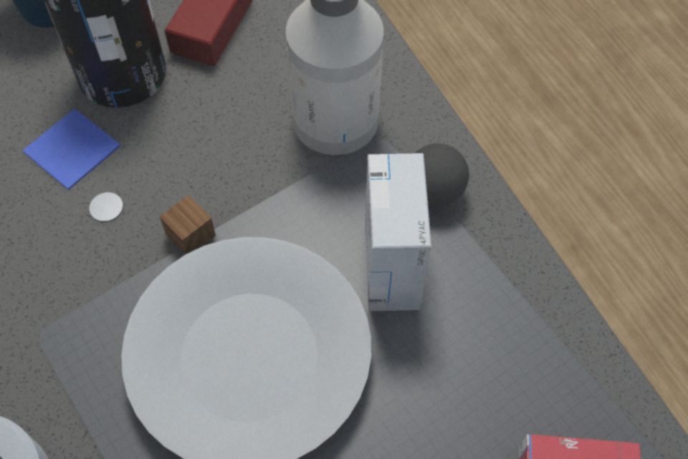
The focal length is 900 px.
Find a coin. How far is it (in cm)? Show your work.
Position in the image: (106, 207)
Endpoints: (91, 214), (121, 199)
Apparent span = sqrt((121 - 91)**2 + (214 - 199)**2) = 34 px
Physical span ~ 2.3 cm
Depth = focal length * physical span / apparent span = 900 * 2.3 / 34 = 60.9 cm
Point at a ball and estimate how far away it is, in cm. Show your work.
Position in the image: (443, 173)
Endpoints: (437, 143), (452, 202)
Apparent span = sqrt((452 - 437)**2 + (202 - 143)**2) = 61 px
Physical span ~ 4.0 cm
Depth = focal length * physical span / apparent span = 900 * 4.0 / 61 = 59.0 cm
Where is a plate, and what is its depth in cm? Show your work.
Position in the image: (246, 351)
Endpoints: (122, 348), (370, 348)
Apparent span = 370 - 122 = 248 px
Physical span ~ 15.1 cm
Depth = focal length * physical span / apparent span = 900 * 15.1 / 248 = 54.8 cm
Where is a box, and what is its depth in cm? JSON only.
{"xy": [396, 231], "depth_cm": 51.1}
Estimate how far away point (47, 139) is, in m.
0.647
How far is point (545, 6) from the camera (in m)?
1.828
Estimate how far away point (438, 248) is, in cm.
60.5
